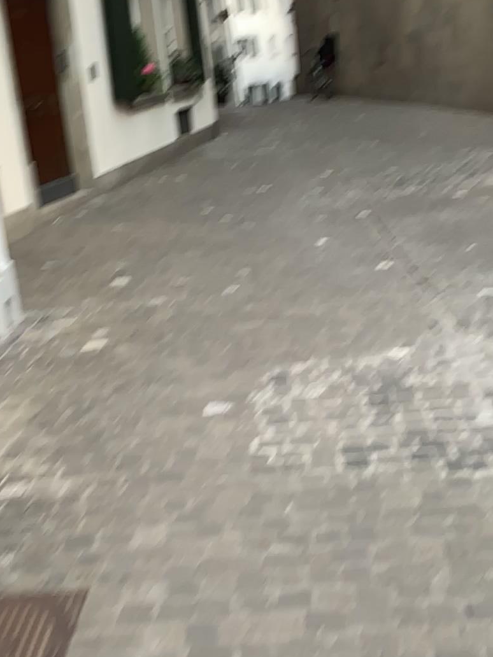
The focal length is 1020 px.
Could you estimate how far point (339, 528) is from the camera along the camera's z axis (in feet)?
10.2

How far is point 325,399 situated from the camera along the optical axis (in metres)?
4.21

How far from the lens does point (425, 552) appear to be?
2.94m

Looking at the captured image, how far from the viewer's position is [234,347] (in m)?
4.97

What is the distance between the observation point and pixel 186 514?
3.31m

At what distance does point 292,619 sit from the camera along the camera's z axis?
2.67m

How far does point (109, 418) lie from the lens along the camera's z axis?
165 inches

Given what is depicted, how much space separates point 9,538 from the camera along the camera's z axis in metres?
3.27

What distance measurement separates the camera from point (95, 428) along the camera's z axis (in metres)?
4.11
